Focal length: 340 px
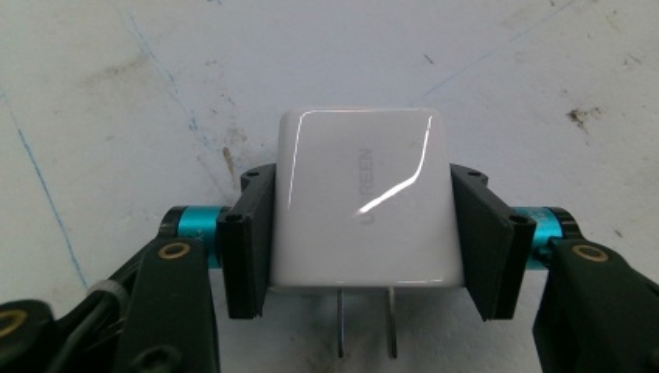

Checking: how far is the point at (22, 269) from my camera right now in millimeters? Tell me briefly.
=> About 107 millimeters.
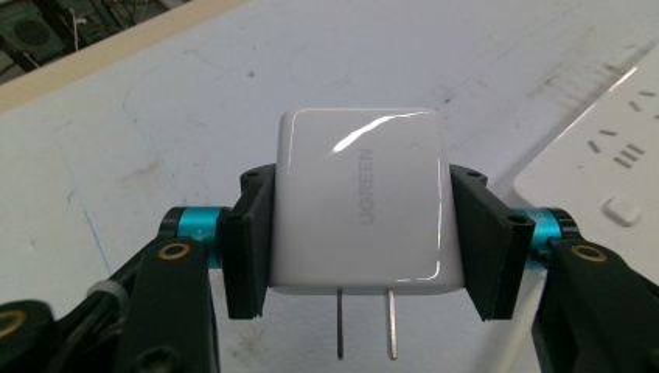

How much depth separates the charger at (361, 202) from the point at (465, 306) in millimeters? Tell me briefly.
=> 93 millimeters.
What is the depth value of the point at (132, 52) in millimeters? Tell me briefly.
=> The depth is 317 millimeters.
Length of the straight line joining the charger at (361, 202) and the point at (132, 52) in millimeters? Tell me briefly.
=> They're about 337 millimeters apart.
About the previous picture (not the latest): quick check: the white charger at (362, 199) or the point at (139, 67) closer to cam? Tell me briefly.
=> The white charger at (362, 199), it seems.
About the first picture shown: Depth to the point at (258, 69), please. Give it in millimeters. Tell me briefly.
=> 135 millimeters from the camera.
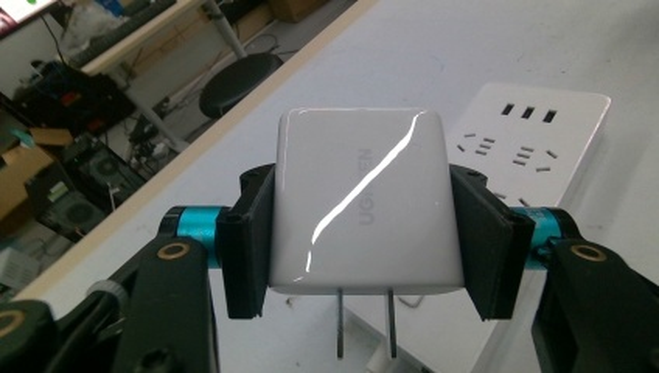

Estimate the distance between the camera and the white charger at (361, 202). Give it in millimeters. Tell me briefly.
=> 75 millimeters or so.
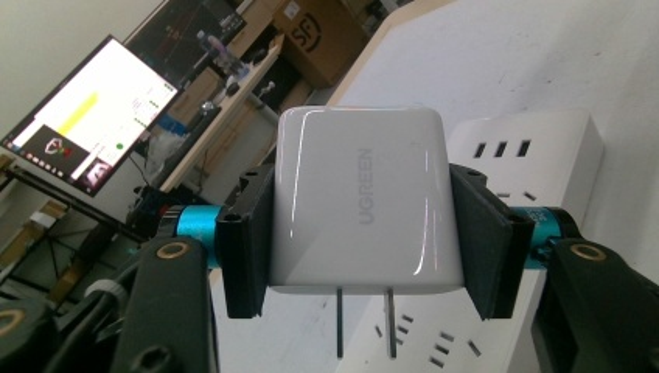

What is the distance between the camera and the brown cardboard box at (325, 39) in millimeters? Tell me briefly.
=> Around 2553 millimeters.
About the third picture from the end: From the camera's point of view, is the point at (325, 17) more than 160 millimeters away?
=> yes
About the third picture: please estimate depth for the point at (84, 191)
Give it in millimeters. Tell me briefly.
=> Looks like 1308 millimeters.
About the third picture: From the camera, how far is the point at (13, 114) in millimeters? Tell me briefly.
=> 2195 millimeters or so.
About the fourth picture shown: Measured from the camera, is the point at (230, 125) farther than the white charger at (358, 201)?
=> yes
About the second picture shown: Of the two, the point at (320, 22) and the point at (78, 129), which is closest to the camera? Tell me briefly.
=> the point at (78, 129)
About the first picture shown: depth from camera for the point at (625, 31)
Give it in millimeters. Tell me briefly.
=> That's 139 millimeters.
